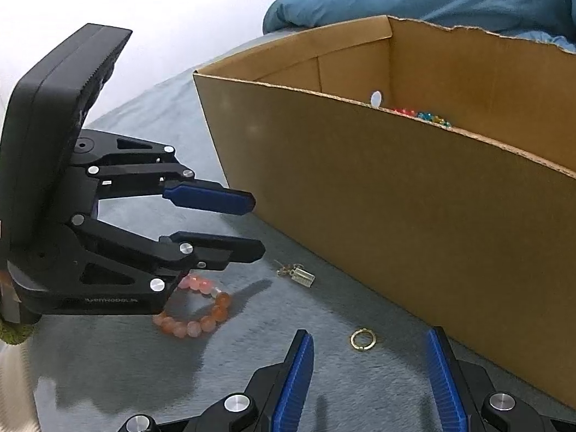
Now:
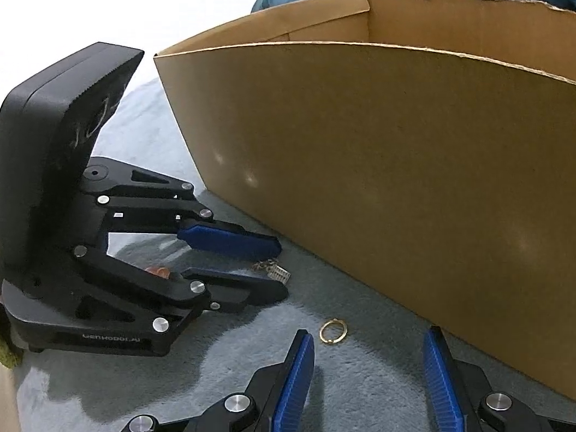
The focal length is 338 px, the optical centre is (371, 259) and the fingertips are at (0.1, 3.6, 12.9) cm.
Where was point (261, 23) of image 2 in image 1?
[293, 46]
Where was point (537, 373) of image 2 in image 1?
[531, 378]
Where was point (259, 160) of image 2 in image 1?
[285, 180]
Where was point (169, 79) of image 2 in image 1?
[205, 96]
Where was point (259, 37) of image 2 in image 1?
[290, 62]
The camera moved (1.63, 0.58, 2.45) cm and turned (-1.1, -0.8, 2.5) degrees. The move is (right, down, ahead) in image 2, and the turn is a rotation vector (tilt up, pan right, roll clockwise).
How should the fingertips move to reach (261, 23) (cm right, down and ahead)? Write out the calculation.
In image 1: (293, 46)
Lens distortion: too large to triangulate
Depth by eye ≈ 19.7 cm
Right of the camera ≈ -8.2 cm
Down from the camera ≈ -17.7 cm
From the fingertips = (right, down, depth) - fingertips = (-8.2, -17.7, 19.7) - (0.1, 3.6, 12.9) = (-8.3, -21.3, 6.8) cm
Between the fingers? no
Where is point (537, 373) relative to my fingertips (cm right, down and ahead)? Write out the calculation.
In image 1: (531, 378)
Lens distortion: too large to triangulate
Depth by eye ≈ 11.4 cm
Right of the camera ≈ 6.4 cm
Down from the camera ≈ 4.4 cm
From the fingertips = (right, down, depth) - fingertips = (6.4, 4.4, 11.4) - (0.1, 3.6, 12.9) = (6.3, 0.8, -1.5) cm
Between the fingers? no
